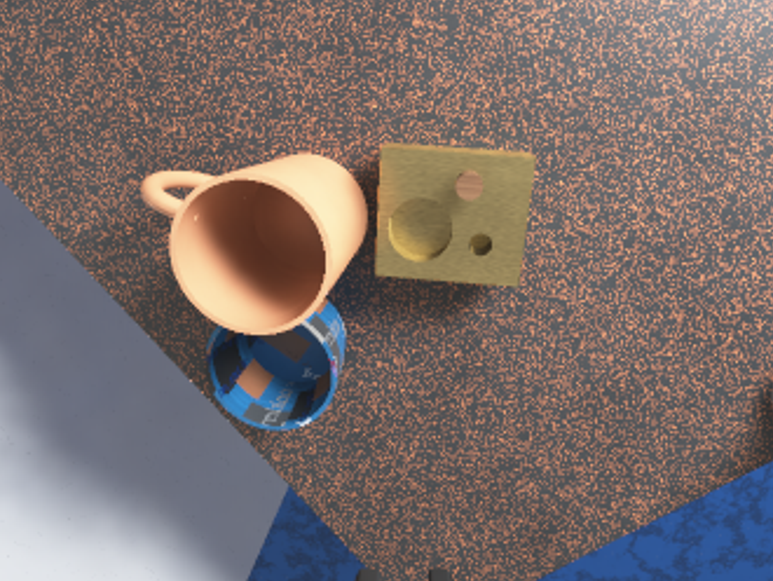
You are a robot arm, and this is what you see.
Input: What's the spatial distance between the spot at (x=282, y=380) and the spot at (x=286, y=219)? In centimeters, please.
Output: about 11.6 cm
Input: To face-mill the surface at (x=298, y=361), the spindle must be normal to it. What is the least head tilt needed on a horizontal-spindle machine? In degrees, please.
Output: about 90°
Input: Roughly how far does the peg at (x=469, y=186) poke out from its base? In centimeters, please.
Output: about 1.4 cm
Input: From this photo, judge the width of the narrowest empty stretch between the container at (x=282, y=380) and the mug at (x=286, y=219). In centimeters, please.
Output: about 0.6 cm
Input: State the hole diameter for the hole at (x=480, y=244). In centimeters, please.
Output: about 1.3 cm
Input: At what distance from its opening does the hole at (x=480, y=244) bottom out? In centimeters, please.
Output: about 2.0 cm
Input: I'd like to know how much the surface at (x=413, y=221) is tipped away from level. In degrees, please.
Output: about 0°
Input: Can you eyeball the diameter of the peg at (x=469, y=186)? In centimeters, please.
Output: about 1.5 cm
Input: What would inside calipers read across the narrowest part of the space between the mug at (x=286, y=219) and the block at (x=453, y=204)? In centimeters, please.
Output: about 1.1 cm
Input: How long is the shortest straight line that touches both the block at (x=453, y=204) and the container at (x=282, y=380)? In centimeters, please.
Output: about 4.4 cm
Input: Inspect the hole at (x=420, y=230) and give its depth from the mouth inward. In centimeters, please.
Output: about 1.6 cm
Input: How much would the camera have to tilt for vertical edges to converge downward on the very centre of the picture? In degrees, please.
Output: about 19°
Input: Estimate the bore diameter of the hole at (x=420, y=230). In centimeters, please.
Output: about 3.8 cm
